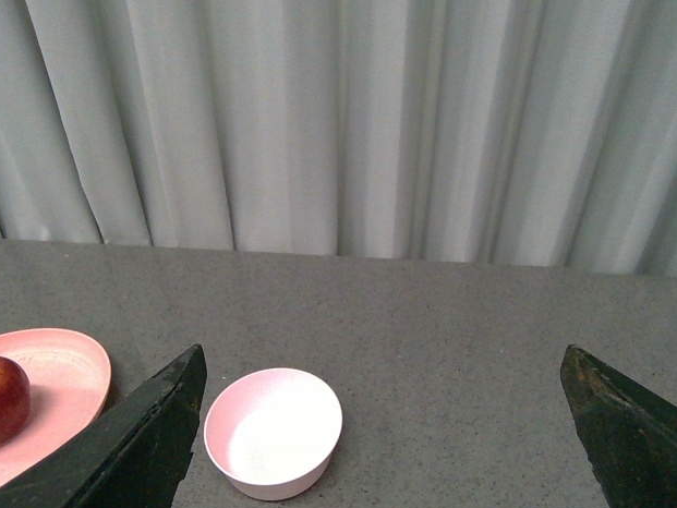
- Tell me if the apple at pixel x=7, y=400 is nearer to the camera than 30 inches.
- yes
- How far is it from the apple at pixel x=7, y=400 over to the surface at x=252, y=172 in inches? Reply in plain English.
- Somewhere around 16.4 inches.
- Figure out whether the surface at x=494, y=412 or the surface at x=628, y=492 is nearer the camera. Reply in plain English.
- The surface at x=628, y=492 is nearer the lens.
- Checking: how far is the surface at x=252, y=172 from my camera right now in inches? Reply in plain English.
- It's about 26.4 inches away.
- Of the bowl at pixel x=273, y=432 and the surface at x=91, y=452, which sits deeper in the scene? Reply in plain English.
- The bowl at pixel x=273, y=432 is further away.
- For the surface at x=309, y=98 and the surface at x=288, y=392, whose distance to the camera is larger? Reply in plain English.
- the surface at x=309, y=98
